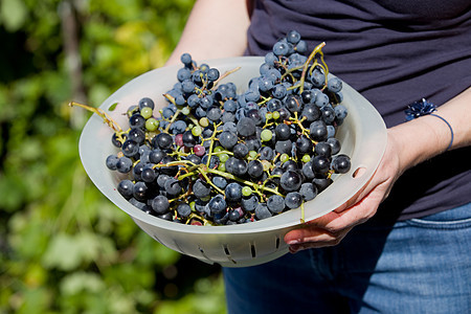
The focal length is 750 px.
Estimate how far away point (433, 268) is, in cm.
77.2
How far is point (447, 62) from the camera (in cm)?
74.5
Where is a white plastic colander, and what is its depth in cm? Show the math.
Position in the image: (231, 237)
Opposite edges: (83, 163), (369, 178)
Size in the image = sqrt((369 - 83)^2 + (178 - 163)^2) = 286 px
Actual size ≈ 25.4 cm
Depth = focal length * actual size / size in the image = 750 * 25.4 / 286 = 66.6 cm
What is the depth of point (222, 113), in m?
0.693
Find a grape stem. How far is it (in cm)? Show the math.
Position in the image: (101, 114)
Opposite edges: (70, 102), (121, 129)
Size in the image = sqrt((121 - 70)^2 + (129 - 102)^2) = 58 px
Actual size ≈ 5.6 cm
Depth = focal length * actual size / size in the image = 750 * 5.6 / 58 = 72.4 cm
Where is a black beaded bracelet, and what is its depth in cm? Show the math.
Position in the image: (426, 111)
Opposite edges: (410, 104), (453, 134)
Size in the image = sqrt((453 - 410)^2 + (134 - 104)^2) = 52 px
Actual size ≈ 5.1 cm
Depth = focal length * actual size / size in the image = 750 * 5.1 / 52 = 73.6 cm
